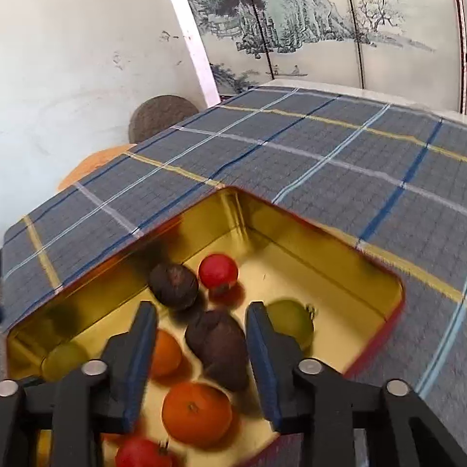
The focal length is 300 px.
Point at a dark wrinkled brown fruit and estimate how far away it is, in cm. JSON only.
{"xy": [173, 283], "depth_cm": 22.0}
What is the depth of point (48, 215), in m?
0.441
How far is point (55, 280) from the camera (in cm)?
31.0
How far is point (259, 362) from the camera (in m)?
0.080
